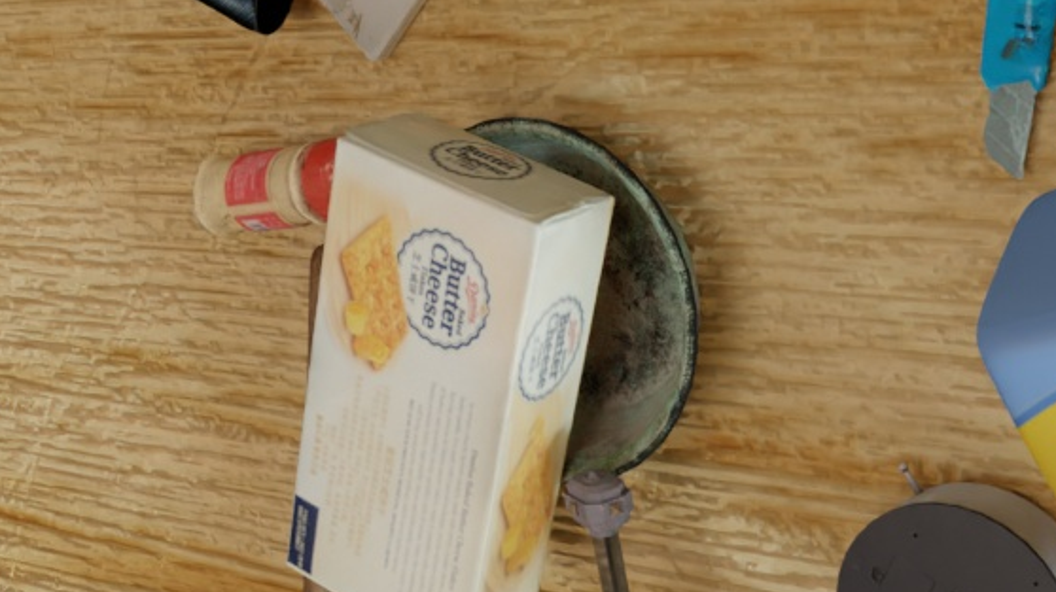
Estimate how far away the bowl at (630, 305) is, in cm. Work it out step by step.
Endpoints: (521, 117), (621, 476)
Real size ~ 15.8 cm
Size in the image = sqrt((621 - 521)**2 + (476 - 117)**2) = 373 px
Focal length ~ 1740 px
Distance from the camera = focal length * real size / size in the image = 1740 * 15.8 / 373 = 73.7 cm
